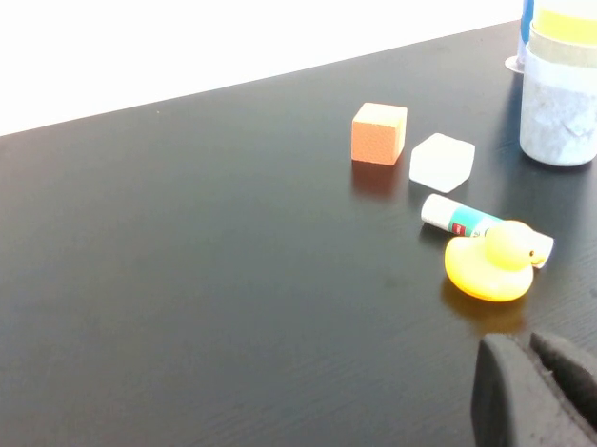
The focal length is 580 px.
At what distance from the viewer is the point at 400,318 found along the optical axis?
1.046ft

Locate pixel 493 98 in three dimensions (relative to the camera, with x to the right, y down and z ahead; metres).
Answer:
(0.192, -0.123, 0.572)

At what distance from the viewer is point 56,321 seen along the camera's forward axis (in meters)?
0.322

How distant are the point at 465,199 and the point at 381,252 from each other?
0.091m

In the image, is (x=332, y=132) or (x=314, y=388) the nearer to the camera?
(x=314, y=388)

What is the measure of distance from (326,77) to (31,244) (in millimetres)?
363

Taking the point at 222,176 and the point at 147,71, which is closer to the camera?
the point at 222,176

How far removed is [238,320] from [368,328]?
72 millimetres

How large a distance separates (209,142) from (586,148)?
301 mm

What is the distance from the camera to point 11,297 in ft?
1.118

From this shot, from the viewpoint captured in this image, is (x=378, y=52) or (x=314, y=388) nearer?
(x=314, y=388)

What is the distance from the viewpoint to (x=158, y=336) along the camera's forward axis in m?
0.311

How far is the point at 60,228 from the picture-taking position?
1.309ft

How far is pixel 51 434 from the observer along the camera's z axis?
0.860 feet

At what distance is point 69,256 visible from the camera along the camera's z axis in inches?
14.68

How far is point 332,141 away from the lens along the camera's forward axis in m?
0.502

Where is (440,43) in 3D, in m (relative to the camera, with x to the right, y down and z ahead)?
(0.175, -0.222, 0.719)

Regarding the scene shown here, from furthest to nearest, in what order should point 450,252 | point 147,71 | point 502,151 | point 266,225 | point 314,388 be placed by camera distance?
point 147,71
point 502,151
point 266,225
point 450,252
point 314,388

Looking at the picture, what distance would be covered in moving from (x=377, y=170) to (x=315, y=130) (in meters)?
0.090

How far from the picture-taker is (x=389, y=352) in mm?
298

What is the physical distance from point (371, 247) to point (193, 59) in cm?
34.0

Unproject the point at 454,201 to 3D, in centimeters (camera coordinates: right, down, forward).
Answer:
(11.2, -1.6, 41.5)

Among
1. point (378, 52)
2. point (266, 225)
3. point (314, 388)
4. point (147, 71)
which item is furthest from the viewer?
point (378, 52)
